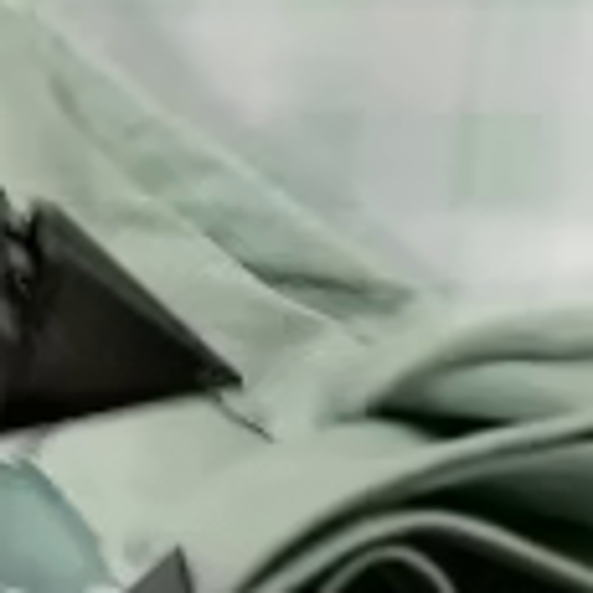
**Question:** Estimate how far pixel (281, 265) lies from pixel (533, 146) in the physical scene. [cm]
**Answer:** 10.9 cm

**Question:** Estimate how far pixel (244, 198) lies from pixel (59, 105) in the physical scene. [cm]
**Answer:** 9.9 cm

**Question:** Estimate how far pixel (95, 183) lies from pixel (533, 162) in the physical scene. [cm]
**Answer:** 18.4 cm

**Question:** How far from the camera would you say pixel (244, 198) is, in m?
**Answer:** 0.495 m

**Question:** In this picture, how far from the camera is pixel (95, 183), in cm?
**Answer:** 51.1 cm

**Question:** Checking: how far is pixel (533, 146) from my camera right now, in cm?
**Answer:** 46.1 cm

